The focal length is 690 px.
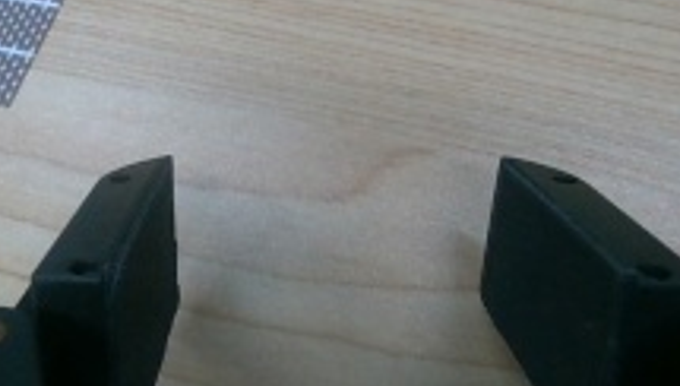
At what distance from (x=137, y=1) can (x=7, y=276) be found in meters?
0.061

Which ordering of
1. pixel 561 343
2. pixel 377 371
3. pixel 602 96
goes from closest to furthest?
pixel 561 343, pixel 377 371, pixel 602 96

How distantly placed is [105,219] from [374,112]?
0.062 m

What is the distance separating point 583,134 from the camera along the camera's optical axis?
124 mm

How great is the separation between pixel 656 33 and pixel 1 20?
128mm

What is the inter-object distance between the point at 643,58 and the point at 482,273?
5.2 centimetres

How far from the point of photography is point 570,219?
3.04 inches

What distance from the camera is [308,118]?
0.411 ft

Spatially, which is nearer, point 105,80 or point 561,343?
point 561,343

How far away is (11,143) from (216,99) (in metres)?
0.040

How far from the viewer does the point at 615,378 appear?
0.071 m

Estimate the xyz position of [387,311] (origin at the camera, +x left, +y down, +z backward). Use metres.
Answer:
(-0.007, 0.019, -0.111)

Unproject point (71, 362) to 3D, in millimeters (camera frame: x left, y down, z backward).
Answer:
(27, 17, -67)

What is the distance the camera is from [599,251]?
0.236 feet

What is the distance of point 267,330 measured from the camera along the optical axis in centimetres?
10.9

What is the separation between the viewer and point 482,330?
110 millimetres

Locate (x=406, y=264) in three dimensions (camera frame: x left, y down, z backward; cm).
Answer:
(-1.0, 1.2, -11.4)

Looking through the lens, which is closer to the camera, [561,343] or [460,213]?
[561,343]

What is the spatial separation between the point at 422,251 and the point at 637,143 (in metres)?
0.042

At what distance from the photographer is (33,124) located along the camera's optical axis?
0.125 m

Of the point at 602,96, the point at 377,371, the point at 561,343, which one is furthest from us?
the point at 602,96

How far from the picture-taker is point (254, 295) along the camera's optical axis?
0.112 meters
